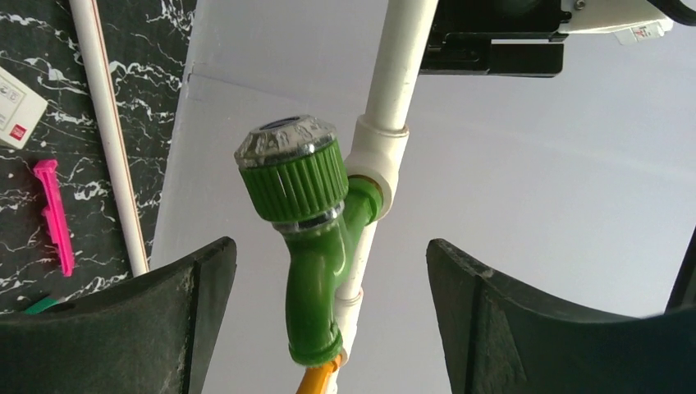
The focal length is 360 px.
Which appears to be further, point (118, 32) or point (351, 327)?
point (118, 32)

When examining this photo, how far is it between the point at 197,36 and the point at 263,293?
19.58 inches

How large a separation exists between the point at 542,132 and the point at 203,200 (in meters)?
0.638

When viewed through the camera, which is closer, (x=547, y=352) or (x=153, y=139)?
(x=547, y=352)

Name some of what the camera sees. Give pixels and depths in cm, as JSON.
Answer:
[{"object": "white tee", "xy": [378, 160], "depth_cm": 20.7}, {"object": "green faucet", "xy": [317, 238], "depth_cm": 13.1}]

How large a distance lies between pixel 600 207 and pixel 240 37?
72.0 centimetres

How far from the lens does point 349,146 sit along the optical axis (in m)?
0.654

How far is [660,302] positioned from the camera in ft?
2.112

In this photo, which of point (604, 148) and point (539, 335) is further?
point (604, 148)

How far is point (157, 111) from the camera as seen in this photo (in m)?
0.592

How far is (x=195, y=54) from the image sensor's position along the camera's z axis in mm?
648

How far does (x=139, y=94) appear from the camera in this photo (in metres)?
0.541

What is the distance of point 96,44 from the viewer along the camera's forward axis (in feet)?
1.346

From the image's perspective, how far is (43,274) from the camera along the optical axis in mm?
445

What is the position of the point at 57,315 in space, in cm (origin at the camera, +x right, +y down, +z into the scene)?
(-5.3, 2.1, 6.4)

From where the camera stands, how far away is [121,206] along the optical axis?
0.539 metres

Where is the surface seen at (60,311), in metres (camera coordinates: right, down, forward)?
(-0.058, 0.022, 0.071)

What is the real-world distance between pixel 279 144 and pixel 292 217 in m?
0.025
